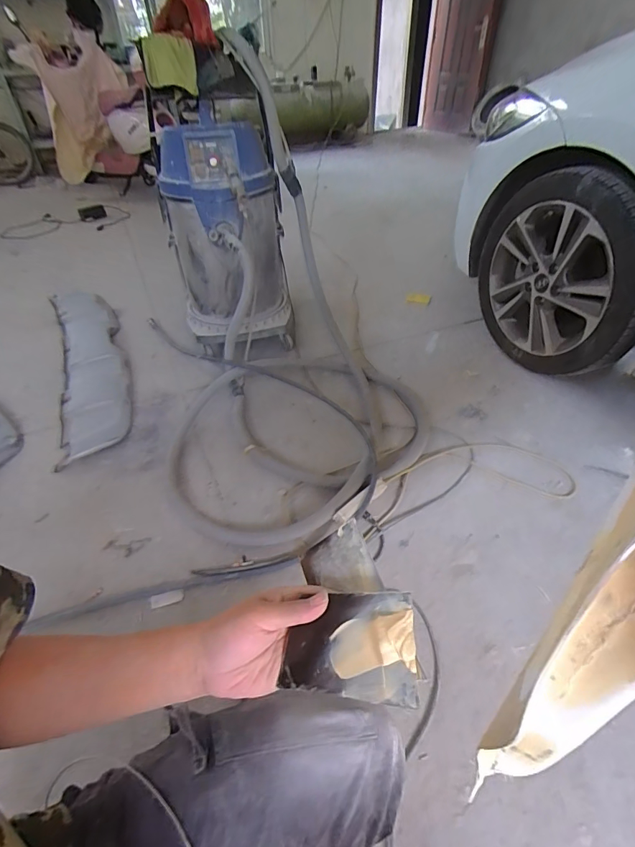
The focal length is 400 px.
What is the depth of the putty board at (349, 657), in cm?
32.3
